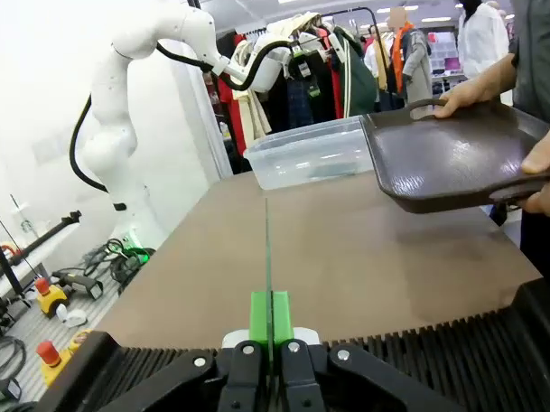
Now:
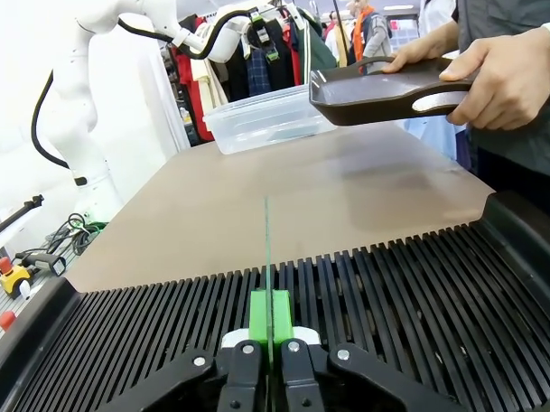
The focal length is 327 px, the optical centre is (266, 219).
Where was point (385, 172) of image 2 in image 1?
[423, 232]
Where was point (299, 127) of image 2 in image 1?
[339, 167]
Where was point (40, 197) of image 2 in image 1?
[77, 213]
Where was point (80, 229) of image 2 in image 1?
[119, 253]
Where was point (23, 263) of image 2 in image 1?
[60, 282]
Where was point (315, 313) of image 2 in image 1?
hidden
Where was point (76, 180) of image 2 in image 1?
[115, 205]
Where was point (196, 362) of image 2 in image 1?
on the gripper
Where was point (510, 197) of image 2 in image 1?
[540, 288]
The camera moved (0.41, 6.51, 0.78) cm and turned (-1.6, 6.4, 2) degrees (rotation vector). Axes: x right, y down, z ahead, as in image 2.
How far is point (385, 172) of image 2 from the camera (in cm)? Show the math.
Match in image 1: (423, 232)
Lens distortion: too large to triangulate
Depth by eye ≈ 43.4 cm
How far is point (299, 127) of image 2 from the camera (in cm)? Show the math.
Match in image 1: (339, 167)
Lens distortion: small
With the camera's turn undone = (339, 167) rotated by (1.6, -6.4, -2) degrees = (300, 157)
Shift in y = 157 - 127 = 30 px
Pixels from centre = 157 - 219 = -62 px
Depth = (focal length × move down - pixels from centre × move ahead) / shift = (327 × 6.51 - (-62) × 0.78) / 30 = (2128.77 - (-48.36)) / 30 = 2177.13 / 30 = 72.6 cm
